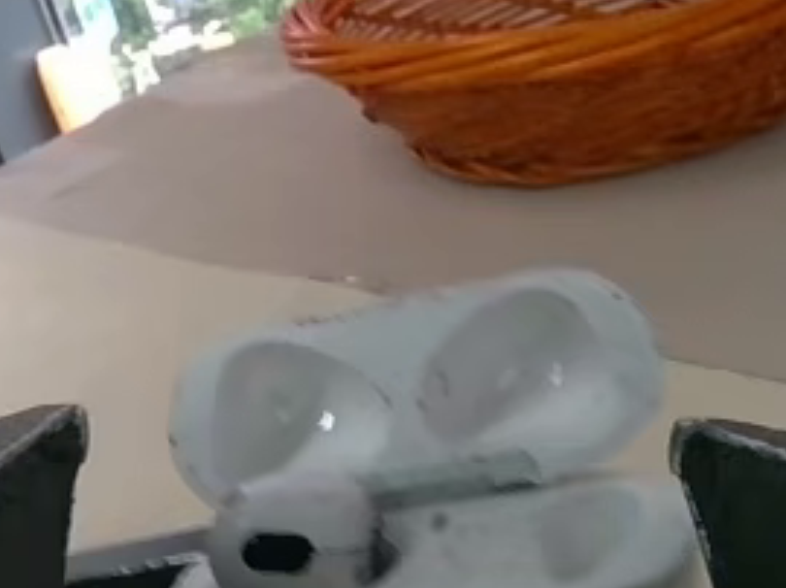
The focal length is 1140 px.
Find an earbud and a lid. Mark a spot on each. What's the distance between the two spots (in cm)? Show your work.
Earbud: at (298, 539), depth ~ 10.5 cm
Lid: at (519, 379), depth ~ 11.3 cm
Gap across the image ~ 2.6 cm
Depth gap = 11.3 - 10.5 = 0.8 cm
Distance = sqrt(gap across the image**2 + depth gap**2) = sqrt(2.6**2 + 0.8**2) = 2.7 cm
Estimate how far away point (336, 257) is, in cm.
43.2
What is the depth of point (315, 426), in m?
0.117
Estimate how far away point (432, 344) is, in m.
0.113
